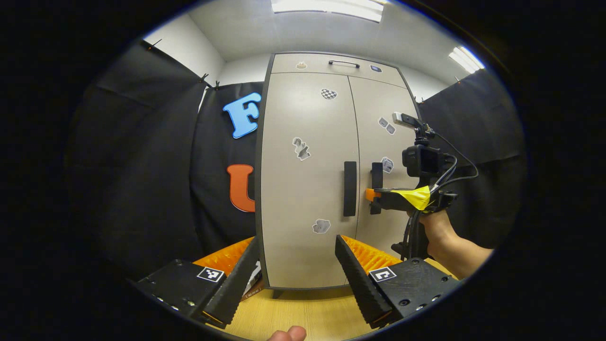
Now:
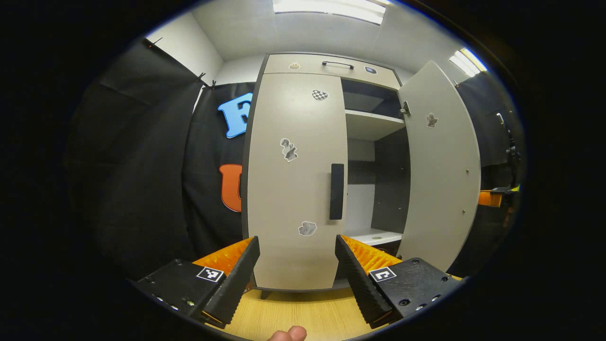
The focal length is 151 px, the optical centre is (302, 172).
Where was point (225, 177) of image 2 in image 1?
[233, 177]
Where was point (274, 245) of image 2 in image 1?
[286, 244]
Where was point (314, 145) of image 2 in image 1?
[326, 143]
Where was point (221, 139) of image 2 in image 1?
[228, 140]
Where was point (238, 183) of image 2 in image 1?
[247, 183]
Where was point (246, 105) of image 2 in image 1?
[251, 105]
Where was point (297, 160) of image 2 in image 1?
[310, 159]
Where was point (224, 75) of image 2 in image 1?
[227, 76]
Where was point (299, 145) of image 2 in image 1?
[311, 143]
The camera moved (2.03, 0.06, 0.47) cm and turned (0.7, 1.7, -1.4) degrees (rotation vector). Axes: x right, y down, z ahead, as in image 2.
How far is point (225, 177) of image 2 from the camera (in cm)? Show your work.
In image 1: (233, 177)
Lens distortion: too large to triangulate
Estimated depth ~ 72.7 cm
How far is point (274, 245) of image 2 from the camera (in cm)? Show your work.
In image 1: (286, 244)
Lens distortion: too large to triangulate
Estimated depth ~ 33.6 cm
